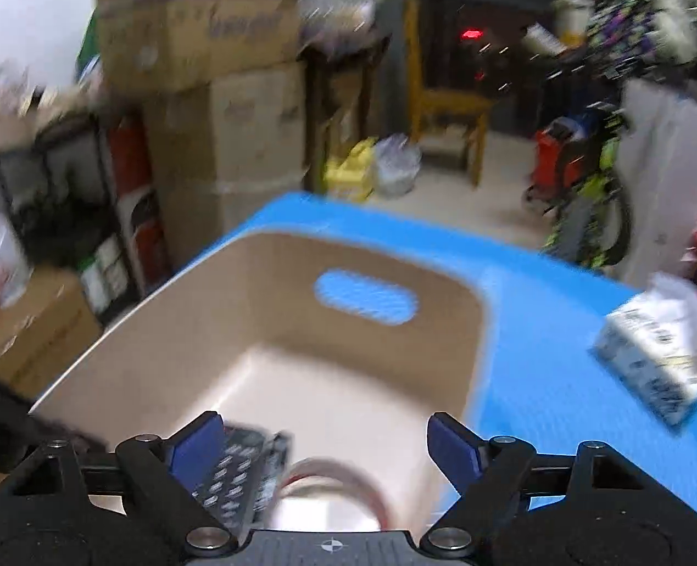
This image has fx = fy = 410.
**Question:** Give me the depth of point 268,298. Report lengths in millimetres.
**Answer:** 353

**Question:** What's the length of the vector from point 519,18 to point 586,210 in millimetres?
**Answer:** 2562

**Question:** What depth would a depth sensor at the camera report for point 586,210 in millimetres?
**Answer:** 642

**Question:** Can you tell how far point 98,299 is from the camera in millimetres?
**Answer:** 1005

